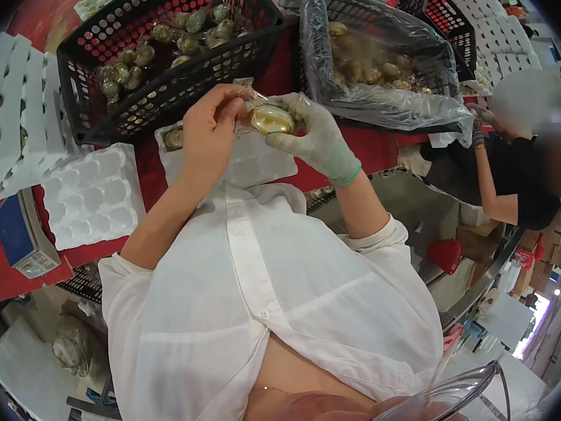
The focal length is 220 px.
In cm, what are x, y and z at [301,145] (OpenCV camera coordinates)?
(2.5, -7.8, 25.2)

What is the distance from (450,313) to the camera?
1.01m

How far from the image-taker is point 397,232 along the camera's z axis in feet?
1.10

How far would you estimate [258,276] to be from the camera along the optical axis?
19.7cm

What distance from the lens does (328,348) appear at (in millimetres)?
148

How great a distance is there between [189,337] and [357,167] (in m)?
0.28

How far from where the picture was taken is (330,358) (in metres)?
0.14

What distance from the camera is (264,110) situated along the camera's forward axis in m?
0.24

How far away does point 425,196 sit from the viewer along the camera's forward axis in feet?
5.30

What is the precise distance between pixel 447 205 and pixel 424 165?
5.332 feet

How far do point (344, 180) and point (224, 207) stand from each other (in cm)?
17.0

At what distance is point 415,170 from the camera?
0.73 metres

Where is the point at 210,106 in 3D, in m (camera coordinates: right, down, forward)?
(-0.076, -0.114, 0.207)

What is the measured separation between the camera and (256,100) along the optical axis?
237mm

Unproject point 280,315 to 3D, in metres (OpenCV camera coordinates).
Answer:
(0.000, 0.093, 0.178)

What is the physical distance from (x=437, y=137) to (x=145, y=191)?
1001 millimetres

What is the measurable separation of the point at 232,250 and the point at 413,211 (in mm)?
1849
